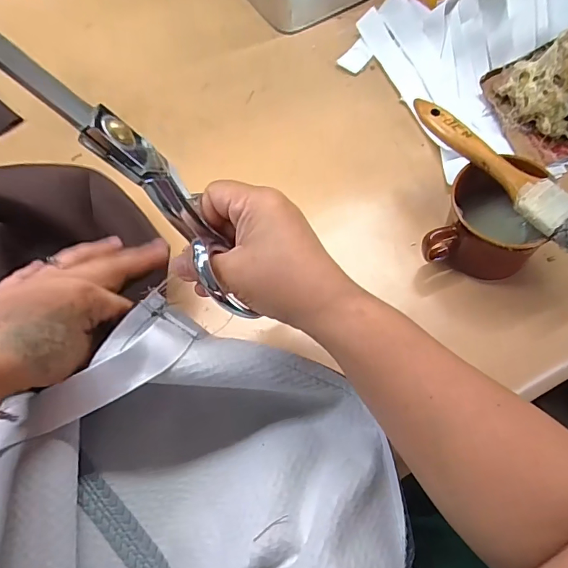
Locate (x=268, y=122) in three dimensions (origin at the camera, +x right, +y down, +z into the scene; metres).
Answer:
(-0.011, -0.158, 0.461)

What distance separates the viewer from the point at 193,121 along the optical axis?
1.548 feet

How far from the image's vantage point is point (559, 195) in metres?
0.304

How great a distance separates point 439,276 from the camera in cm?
37.0

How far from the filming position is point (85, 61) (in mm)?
514

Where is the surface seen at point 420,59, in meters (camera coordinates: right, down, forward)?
(0.148, -0.234, 0.474)

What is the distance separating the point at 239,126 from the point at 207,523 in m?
0.364

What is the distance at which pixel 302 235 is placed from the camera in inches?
9.50

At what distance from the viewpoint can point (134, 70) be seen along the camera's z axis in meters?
0.509

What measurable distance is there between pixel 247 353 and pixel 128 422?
103mm

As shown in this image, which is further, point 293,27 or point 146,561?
point 293,27

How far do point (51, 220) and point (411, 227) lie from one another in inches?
11.44

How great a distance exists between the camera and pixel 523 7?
44.2 cm

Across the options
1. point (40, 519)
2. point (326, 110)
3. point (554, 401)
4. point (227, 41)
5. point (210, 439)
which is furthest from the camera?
point (554, 401)

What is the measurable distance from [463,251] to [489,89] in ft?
0.641

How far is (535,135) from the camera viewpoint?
1.368 ft

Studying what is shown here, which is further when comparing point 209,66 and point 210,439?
point 209,66

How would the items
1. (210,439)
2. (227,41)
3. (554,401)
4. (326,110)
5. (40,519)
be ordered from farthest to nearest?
(554,401), (227,41), (326,110), (210,439), (40,519)

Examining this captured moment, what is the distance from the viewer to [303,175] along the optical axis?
1.415 ft

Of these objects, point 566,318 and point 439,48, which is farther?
point 439,48

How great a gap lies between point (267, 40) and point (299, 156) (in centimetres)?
15.2

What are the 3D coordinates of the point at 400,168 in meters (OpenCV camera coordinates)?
(0.116, -0.110, 0.426)

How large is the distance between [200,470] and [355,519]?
0.118 metres
